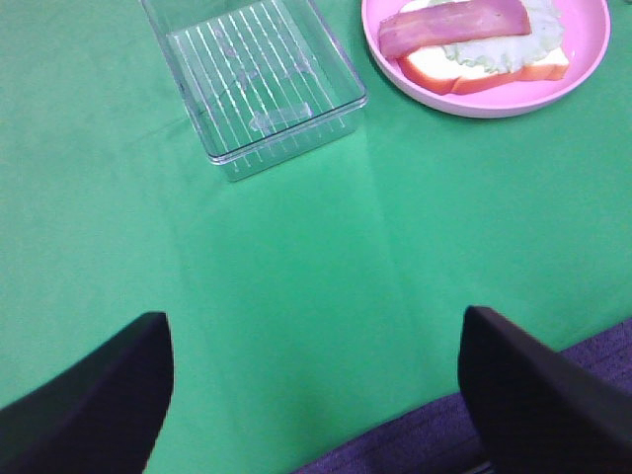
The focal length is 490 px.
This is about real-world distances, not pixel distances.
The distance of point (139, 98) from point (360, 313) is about 27 centimetres.
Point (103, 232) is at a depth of 39 centimetres.
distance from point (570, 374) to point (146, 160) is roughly 39 centimetres
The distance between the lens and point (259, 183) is 40 centimetres.
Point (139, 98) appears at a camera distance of 44 centimetres.
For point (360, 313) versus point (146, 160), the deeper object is point (146, 160).
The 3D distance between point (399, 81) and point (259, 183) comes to 14 centimetres.
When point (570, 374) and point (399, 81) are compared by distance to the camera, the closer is point (570, 374).
